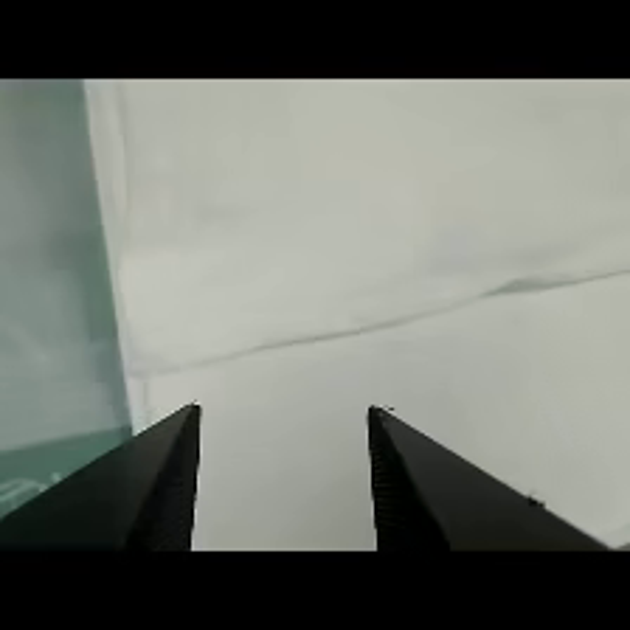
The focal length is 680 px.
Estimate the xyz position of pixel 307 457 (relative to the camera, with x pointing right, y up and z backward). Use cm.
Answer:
(0.6, -5.7, -29.4)

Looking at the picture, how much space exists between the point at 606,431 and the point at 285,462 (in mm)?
207

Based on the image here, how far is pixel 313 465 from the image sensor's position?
29.8 centimetres

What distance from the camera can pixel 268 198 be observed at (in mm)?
225

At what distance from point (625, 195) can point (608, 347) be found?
0.09 metres

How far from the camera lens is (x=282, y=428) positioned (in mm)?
279

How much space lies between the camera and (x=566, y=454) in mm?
382

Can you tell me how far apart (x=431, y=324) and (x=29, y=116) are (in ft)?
0.57

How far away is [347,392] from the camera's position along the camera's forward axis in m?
0.28

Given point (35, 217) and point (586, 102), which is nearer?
point (35, 217)

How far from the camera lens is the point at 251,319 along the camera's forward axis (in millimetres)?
246

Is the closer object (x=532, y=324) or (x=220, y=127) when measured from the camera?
(x=220, y=127)

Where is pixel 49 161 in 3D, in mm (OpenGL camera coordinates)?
(-69, 47, -191)

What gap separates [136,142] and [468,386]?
19.2 centimetres

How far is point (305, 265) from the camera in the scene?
0.24m

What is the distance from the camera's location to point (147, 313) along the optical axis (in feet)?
0.75

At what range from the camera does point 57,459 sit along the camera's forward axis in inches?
9.52

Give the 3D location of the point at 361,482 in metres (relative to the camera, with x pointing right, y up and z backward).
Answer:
(0.032, -0.073, -0.317)

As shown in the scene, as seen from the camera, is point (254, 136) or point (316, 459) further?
point (316, 459)

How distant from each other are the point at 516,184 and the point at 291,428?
0.439 ft

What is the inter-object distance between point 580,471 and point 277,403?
8.78 inches
